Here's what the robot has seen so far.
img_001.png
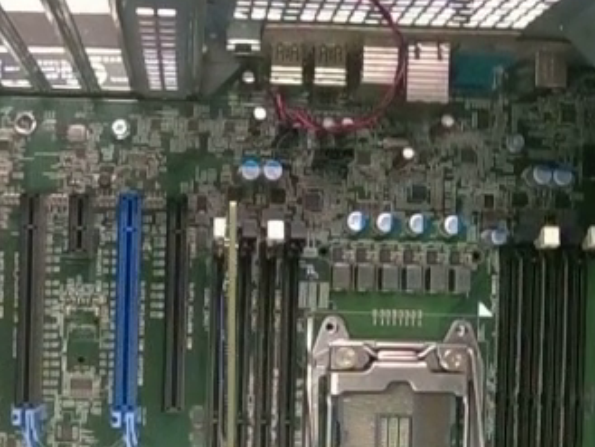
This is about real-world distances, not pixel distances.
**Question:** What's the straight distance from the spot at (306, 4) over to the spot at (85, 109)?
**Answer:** 10 cm

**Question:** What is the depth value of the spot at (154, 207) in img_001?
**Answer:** 30 cm

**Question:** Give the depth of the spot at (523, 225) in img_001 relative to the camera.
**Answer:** 32 cm

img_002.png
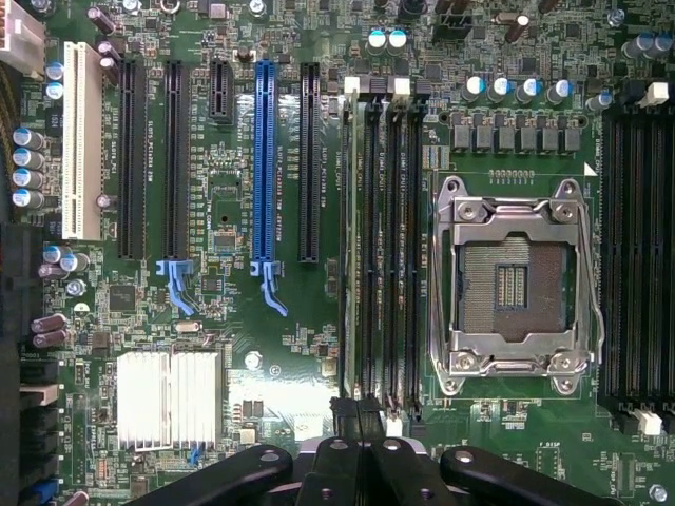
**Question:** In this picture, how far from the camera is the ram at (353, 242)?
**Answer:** 19 cm

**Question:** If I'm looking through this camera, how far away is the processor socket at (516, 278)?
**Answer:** 20 cm

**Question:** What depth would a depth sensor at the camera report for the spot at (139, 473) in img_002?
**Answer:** 20 cm

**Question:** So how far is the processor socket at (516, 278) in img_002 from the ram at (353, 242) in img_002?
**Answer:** 8 cm

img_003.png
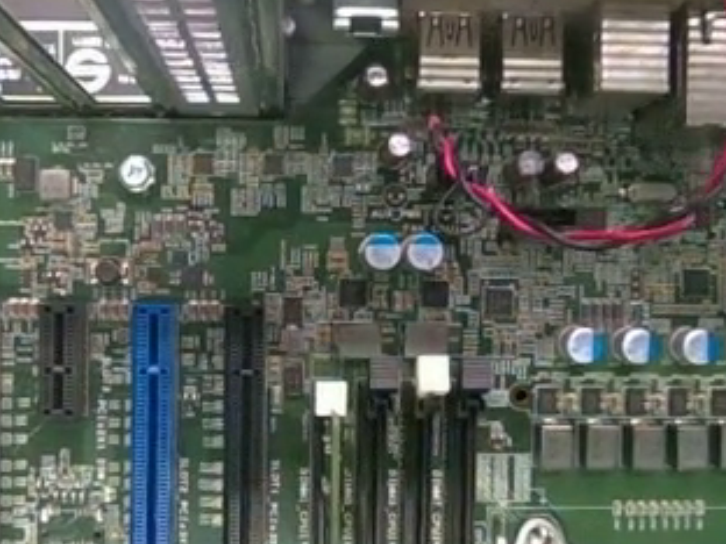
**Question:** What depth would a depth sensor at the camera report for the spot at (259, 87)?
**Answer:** 19 cm

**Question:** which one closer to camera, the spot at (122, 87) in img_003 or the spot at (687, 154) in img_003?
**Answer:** the spot at (122, 87) in img_003

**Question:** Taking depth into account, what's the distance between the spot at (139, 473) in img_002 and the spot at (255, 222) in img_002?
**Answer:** 13 cm

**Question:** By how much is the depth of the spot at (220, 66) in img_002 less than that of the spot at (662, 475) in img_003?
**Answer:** 3 cm

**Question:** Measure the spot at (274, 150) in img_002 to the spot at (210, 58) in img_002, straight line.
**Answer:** 5 cm

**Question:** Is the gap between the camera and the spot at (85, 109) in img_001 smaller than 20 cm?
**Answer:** no

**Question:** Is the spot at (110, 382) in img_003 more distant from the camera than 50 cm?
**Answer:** no

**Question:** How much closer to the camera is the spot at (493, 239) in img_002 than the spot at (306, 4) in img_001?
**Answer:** 8 cm

